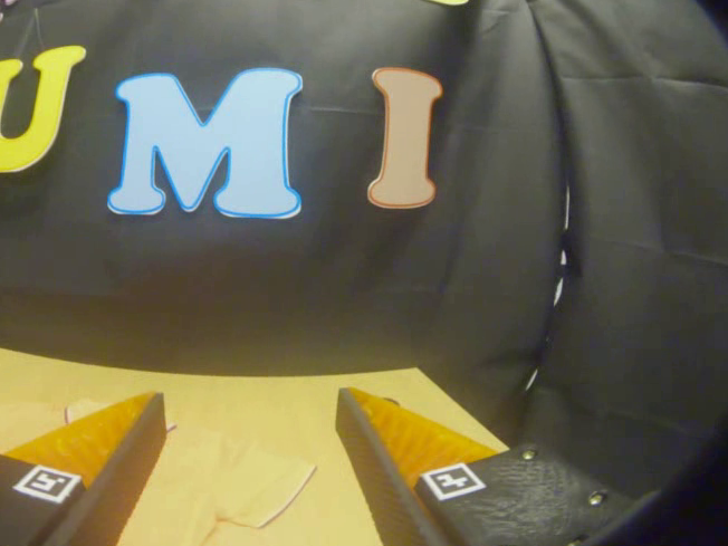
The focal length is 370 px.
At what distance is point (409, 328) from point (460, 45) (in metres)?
0.692

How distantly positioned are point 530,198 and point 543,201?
0.037 meters

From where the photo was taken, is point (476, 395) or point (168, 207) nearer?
point (168, 207)

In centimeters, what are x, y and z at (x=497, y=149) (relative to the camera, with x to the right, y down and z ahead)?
(29.6, -27.2, 67.0)

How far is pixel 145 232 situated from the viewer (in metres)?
0.508

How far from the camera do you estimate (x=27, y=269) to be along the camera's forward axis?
1.423 ft

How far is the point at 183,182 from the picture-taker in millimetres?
509

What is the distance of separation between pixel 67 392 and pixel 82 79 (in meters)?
0.648

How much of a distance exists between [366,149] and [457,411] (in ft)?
1.793

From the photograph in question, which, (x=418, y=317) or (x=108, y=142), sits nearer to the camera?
(x=108, y=142)

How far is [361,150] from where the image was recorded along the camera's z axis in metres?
0.593

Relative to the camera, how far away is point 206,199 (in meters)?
0.530

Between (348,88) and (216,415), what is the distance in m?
0.663

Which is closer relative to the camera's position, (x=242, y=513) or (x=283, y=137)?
(x=242, y=513)

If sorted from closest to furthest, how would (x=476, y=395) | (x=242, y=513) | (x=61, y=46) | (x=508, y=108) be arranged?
1. (x=242, y=513)
2. (x=61, y=46)
3. (x=508, y=108)
4. (x=476, y=395)

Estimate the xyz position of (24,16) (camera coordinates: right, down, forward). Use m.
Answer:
(-0.665, -0.642, 0.288)

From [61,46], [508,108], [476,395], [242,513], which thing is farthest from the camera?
[476,395]

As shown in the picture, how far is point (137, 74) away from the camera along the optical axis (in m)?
0.438

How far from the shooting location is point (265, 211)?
1.852 feet

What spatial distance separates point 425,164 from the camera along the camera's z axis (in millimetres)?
638

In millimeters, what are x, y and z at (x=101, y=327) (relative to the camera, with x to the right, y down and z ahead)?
(-467, 129, 518)

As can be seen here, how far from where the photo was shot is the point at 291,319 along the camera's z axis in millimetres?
646

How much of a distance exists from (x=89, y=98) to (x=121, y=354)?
0.558 meters
